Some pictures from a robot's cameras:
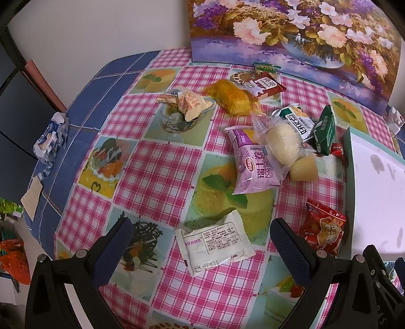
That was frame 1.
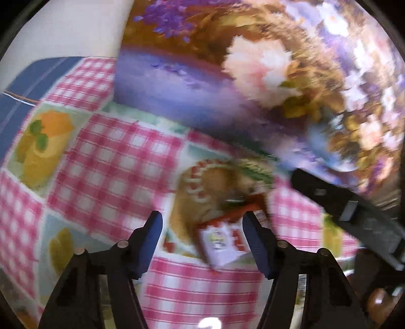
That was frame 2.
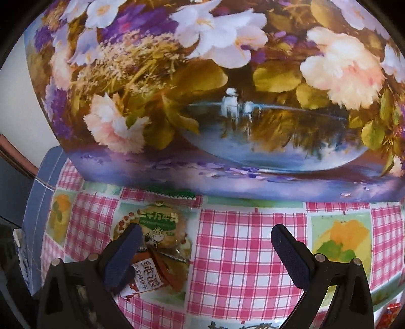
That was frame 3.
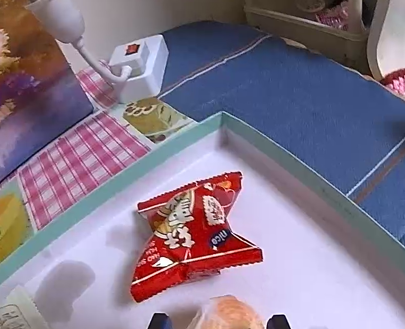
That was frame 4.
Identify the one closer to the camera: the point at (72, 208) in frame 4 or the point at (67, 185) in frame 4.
point at (72, 208) in frame 4
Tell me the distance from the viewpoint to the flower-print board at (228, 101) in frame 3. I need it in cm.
9.4
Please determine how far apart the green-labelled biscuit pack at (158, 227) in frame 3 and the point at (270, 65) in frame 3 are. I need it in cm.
16.8
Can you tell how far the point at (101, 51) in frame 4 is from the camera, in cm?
44.6
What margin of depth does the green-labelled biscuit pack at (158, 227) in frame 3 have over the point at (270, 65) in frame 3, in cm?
8.1
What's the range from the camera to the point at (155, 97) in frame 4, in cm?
34.8
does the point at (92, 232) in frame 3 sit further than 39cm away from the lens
No
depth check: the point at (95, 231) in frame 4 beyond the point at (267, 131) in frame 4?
No
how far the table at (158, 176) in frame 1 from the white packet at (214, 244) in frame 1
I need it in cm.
13.4
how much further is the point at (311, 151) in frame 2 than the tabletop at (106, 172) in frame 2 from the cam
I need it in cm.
4.4
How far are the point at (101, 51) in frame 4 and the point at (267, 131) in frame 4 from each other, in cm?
31.3
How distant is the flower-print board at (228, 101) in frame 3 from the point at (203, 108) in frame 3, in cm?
1.9
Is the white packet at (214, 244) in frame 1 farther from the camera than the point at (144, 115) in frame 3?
Yes
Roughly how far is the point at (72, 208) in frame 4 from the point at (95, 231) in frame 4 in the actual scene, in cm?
2.8
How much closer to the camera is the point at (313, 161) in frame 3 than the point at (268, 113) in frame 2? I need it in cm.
4.1
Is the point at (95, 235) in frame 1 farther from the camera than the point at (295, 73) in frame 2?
Yes
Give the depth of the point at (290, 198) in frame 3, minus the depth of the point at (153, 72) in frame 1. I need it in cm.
-24.2
